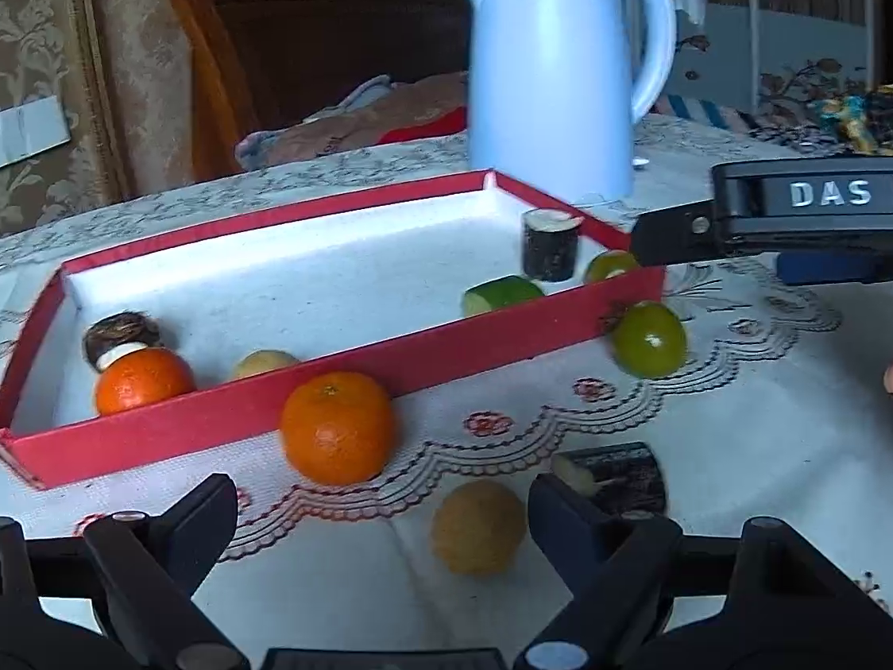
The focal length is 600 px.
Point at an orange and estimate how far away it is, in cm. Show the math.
Location: (338, 427)
Edge pixels: (282, 443), (394, 414)
Span in the image = sqrt((394 - 282)**2 + (443 - 414)**2) = 116 px
Physical span ~ 4.0 cm
Distance = focal length * physical span / span in the image = 600 * 4.0 / 116 = 20.7 cm
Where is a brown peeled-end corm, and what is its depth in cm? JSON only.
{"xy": [126, 327], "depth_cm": 28.0}
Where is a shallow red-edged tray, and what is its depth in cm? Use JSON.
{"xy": [387, 266], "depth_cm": 36.7}
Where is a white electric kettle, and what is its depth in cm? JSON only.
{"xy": [554, 101], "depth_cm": 42.7}
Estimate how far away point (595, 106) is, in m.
0.430
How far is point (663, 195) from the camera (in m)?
0.465
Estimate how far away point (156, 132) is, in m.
1.145
